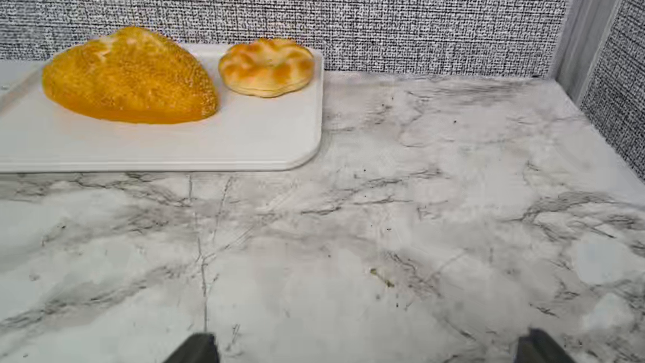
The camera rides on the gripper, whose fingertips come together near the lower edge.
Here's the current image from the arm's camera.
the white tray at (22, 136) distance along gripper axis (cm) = 24
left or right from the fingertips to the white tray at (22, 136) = left
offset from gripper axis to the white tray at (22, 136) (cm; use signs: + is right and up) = [-31, -6]
